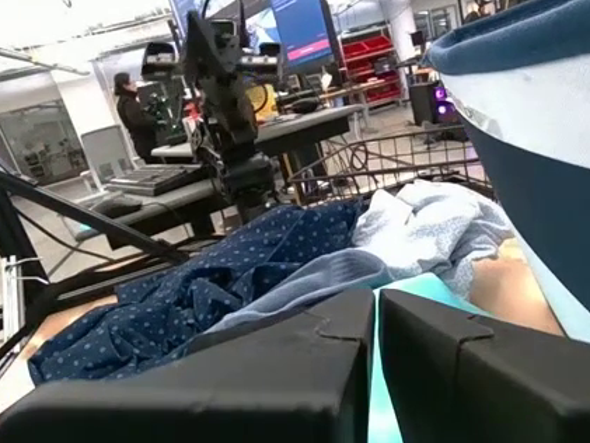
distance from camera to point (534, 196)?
0.144 m
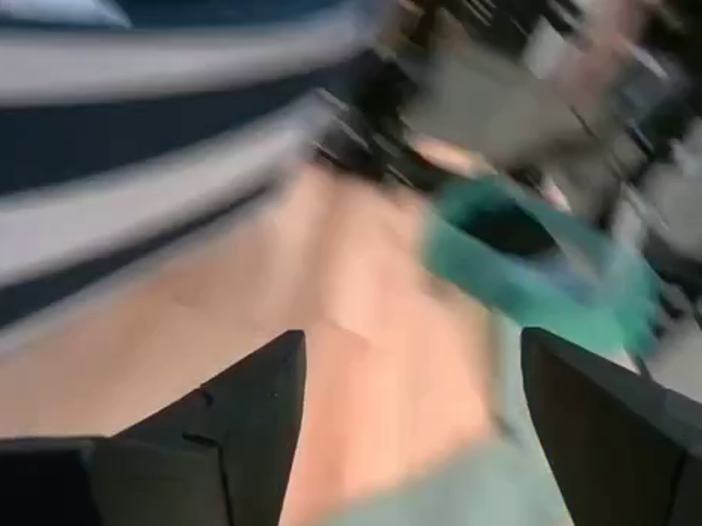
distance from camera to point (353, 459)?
0.358 m
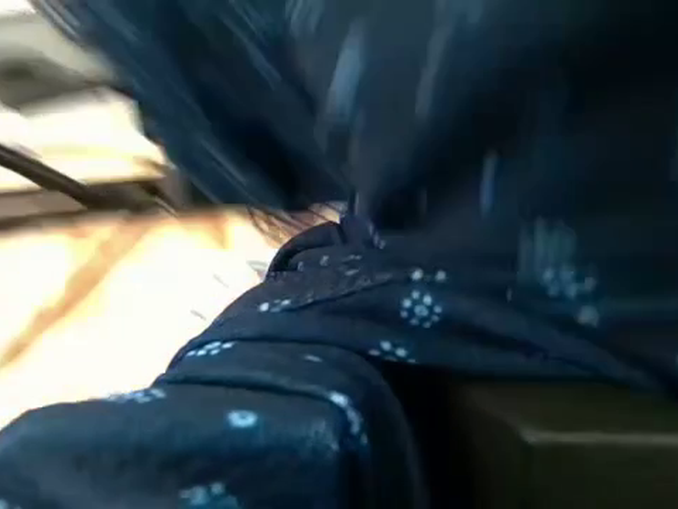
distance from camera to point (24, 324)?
0.540 m
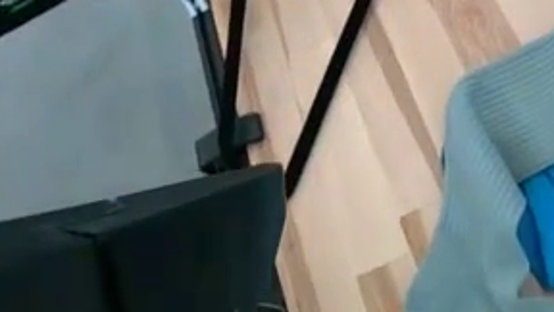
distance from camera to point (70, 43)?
2.165 m
